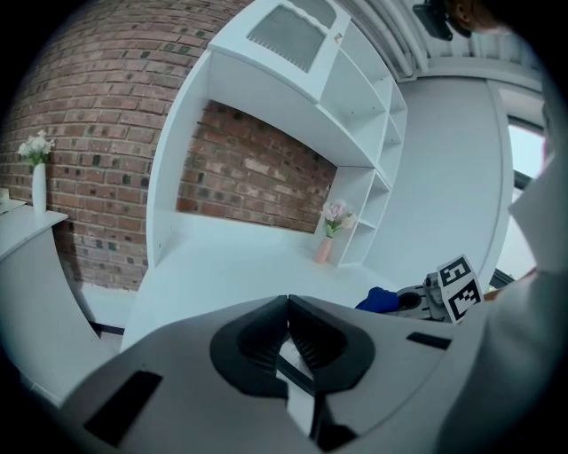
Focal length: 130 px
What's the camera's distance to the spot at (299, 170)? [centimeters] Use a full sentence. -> The spot at (299, 170) sits 68.4 centimeters from the camera.
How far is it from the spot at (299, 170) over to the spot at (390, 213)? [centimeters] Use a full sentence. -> The actual distance between the spot at (299, 170) and the spot at (390, 213) is close to 60.4 centimeters.
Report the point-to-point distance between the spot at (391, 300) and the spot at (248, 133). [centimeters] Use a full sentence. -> Measured point to point, the spot at (391, 300) and the spot at (248, 133) are 71.5 centimeters apart.
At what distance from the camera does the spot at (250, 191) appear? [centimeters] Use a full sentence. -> The spot at (250, 191) has a depth from the camera of 59.5 centimeters.
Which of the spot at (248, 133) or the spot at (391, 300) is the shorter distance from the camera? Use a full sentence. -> From the camera's viewpoint, the closer of the spot at (248, 133) and the spot at (391, 300) is the spot at (391, 300).
